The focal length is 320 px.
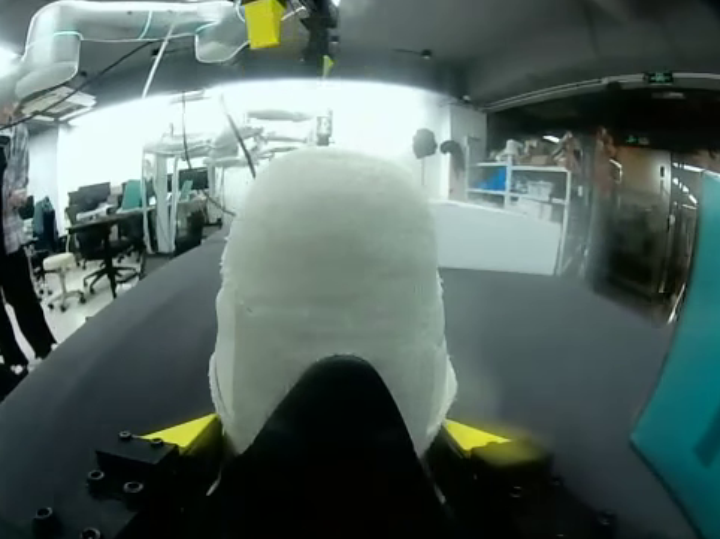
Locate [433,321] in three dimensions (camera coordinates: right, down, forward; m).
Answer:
(0.021, 0.014, 0.085)

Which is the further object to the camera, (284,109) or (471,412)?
(284,109)

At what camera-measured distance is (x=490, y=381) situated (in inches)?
7.26

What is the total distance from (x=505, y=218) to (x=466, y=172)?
16.234 feet

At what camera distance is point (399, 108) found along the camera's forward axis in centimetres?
446.3

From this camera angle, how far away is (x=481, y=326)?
10.59 inches

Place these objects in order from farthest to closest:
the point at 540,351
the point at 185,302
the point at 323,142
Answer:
1. the point at 323,142
2. the point at 185,302
3. the point at 540,351

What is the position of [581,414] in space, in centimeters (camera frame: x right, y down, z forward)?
(14.3, 8.3, 14.6)

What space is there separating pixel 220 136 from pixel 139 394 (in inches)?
68.14

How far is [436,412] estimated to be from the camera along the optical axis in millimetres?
88

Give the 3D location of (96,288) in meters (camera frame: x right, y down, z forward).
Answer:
(-2.695, 0.106, 2.417)

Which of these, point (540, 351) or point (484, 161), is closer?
point (540, 351)

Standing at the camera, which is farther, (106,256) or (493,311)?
(106,256)

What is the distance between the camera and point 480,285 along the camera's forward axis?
15.61 inches

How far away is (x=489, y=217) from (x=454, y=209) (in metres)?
0.06

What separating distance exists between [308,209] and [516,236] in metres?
0.49

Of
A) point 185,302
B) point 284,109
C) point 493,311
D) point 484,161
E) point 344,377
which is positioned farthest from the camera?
point 484,161

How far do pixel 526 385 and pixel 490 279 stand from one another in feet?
0.89

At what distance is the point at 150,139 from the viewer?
1579 mm

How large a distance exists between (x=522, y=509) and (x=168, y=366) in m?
0.21

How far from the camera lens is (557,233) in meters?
0.50

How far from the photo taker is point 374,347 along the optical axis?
0.257ft

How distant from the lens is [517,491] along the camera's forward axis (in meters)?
0.06
